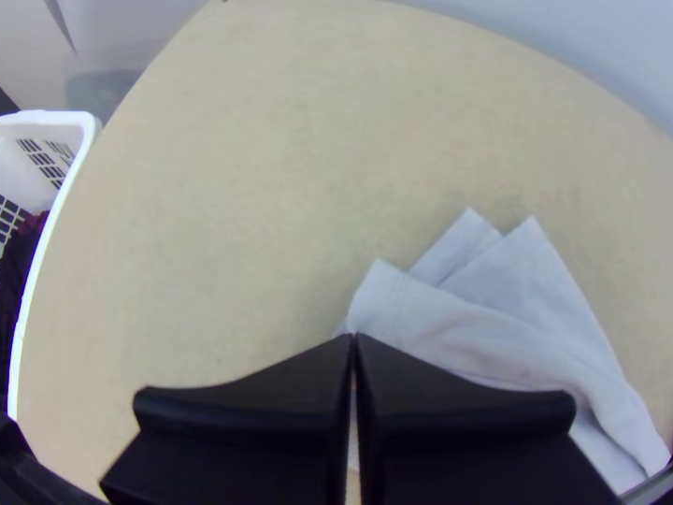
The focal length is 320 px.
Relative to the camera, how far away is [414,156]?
0.688 ft

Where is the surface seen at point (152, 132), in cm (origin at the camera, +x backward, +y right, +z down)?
(-22.1, -15.2, -9.9)

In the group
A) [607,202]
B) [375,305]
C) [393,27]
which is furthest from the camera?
[393,27]

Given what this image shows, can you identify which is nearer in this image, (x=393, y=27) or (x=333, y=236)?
(x=333, y=236)

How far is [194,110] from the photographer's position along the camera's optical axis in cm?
22.6

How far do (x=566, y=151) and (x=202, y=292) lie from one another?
11.90 inches

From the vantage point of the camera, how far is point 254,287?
18.4 cm

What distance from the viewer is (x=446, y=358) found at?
0.536 feet

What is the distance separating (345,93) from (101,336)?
0.826 ft

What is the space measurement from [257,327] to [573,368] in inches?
7.81

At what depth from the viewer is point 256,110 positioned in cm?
22.3

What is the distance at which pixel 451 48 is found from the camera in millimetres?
250

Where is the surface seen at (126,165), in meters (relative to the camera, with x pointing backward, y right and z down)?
(-0.212, -0.169, -0.069)

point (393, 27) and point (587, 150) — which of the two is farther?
point (393, 27)

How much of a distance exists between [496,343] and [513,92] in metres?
0.223

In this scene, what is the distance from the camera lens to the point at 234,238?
192 millimetres

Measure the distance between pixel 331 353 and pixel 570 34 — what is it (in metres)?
0.426

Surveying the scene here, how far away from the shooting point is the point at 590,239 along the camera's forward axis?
0.192 meters

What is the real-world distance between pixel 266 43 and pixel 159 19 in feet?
0.901

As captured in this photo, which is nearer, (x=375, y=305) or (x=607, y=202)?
(x=375, y=305)

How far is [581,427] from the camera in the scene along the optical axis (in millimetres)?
146

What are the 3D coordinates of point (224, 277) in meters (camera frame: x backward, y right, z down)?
(-0.185, -0.067, 0.015)

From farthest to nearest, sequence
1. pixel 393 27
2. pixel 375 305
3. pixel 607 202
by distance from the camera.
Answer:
pixel 393 27 → pixel 607 202 → pixel 375 305
